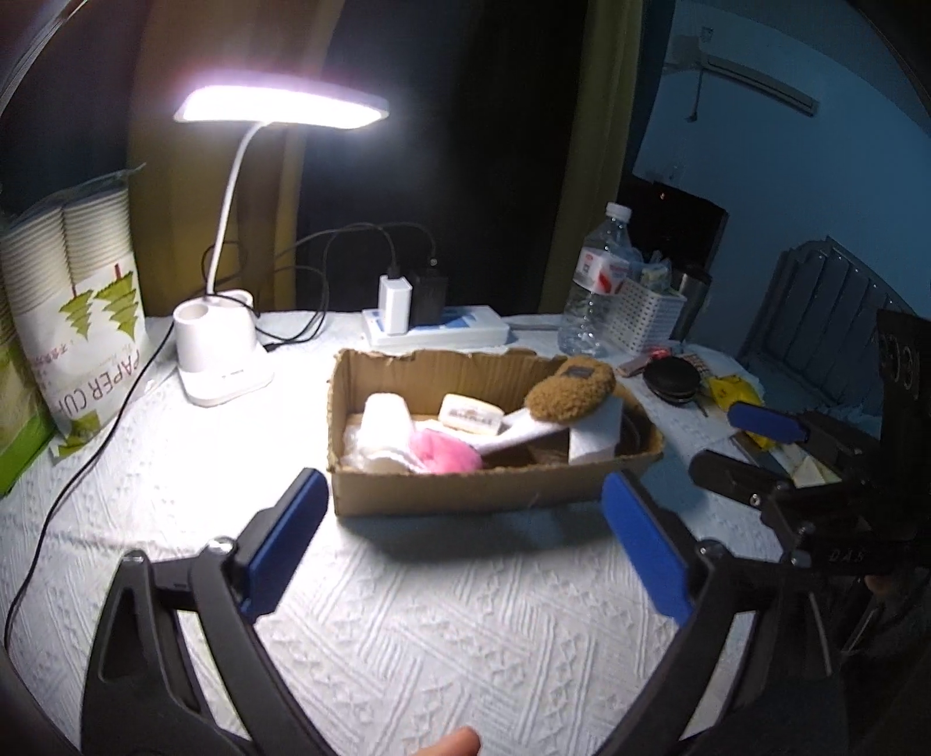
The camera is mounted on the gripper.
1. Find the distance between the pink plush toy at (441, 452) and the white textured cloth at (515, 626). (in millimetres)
Straight line: 129 millimetres.
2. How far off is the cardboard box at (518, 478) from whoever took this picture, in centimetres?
Estimated at 22.2 centimetres.
